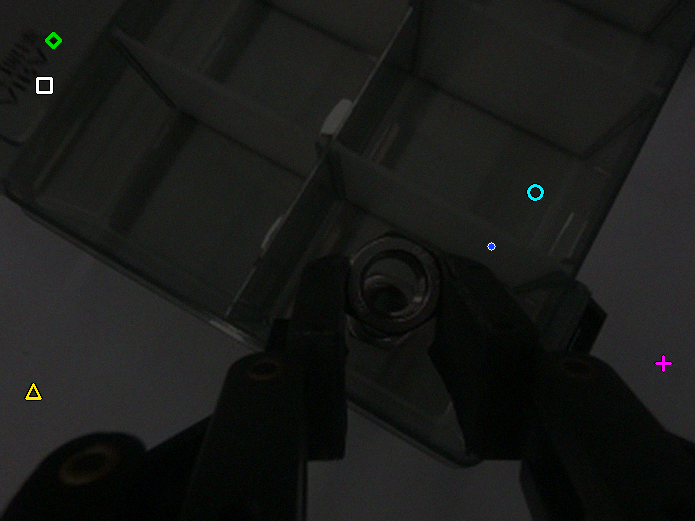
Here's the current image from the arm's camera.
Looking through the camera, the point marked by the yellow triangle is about 14.9 cm away.
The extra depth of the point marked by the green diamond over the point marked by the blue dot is 3.3 cm.
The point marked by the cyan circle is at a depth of 14.9 cm.
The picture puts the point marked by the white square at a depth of 14.6 cm.
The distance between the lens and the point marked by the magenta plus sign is 14.0 cm.
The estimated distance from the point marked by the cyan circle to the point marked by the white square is 15.7 cm.
